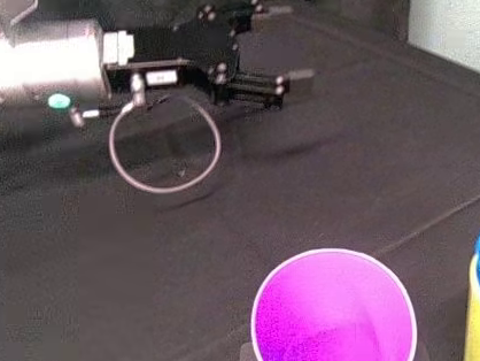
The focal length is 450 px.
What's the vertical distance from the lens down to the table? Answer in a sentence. The camera is at 23.1 cm.
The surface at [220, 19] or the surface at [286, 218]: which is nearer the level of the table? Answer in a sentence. The surface at [286, 218] is lower.
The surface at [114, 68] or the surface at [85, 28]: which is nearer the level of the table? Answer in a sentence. The surface at [114, 68] is lower.
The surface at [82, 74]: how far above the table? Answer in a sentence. It's 11.1 cm up.
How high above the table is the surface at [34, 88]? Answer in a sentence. It's 10.6 cm up.
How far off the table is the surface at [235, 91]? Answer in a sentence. Its height is 8.6 cm.
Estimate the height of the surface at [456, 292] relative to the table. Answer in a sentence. Its height is 0.0 cm.
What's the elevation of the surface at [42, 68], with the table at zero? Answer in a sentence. Its height is 11.8 cm.
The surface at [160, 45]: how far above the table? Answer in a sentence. Its height is 11.5 cm.
